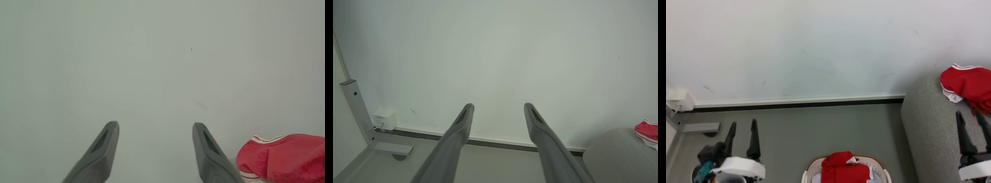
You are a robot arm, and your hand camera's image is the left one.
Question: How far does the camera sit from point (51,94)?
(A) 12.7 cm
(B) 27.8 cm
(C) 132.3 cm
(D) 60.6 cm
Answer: (D) 60.6 cm

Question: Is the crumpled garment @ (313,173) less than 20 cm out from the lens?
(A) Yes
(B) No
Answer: (B) No

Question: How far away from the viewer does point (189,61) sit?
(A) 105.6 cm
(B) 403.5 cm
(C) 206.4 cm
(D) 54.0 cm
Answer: (D) 54.0 cm

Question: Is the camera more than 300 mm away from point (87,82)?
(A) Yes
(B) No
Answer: (A) Yes

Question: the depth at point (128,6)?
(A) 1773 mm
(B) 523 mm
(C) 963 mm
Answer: (B) 523 mm

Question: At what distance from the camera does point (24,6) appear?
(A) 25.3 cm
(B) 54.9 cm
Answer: (B) 54.9 cm

